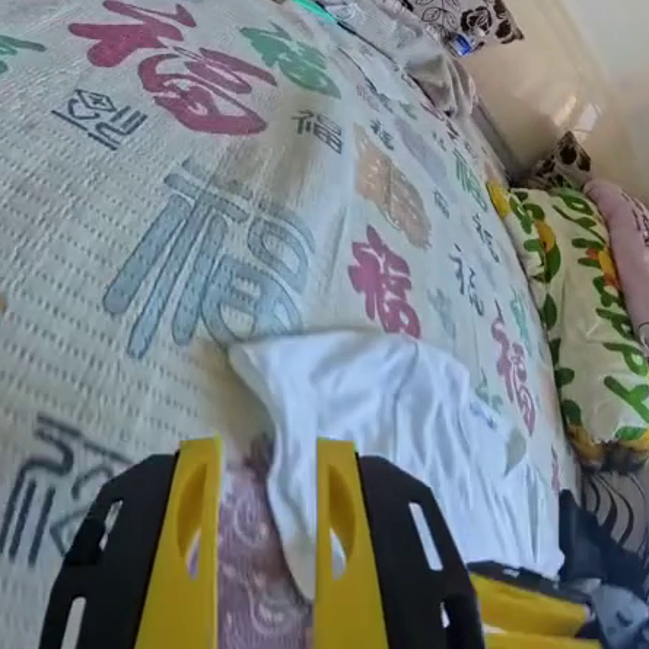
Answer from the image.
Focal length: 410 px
> i need the depth for the point at <318, 235>
353mm
> Tell me how far into the scene the point at <63, 342> sits, measured from the camera.
170mm
> Looking at this photo, what's the depth of the point at <506, 502>?
488mm
> How far would I have to move to get from the point at <318, 235> to the point at <605, 420> in a straight line?
949mm
> For this image, determine the depth of the point at <410, 639>.
57mm
